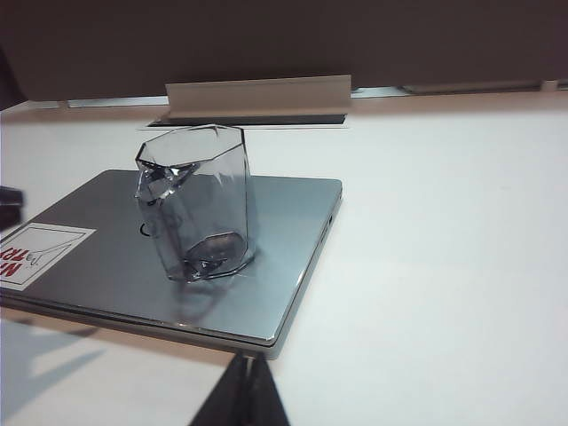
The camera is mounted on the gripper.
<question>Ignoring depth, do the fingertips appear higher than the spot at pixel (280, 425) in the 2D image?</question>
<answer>Yes.</answer>
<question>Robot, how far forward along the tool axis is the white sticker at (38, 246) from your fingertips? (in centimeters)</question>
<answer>25.2 centimeters from the fingertips.</answer>
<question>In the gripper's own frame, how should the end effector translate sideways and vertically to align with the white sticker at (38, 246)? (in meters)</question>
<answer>It's 0.240 meters left and 0.153 meters down.</answer>
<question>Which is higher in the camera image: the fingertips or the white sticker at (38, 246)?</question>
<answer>In the camera image, the white sticker at (38, 246) appears higher than the fingertips.</answer>
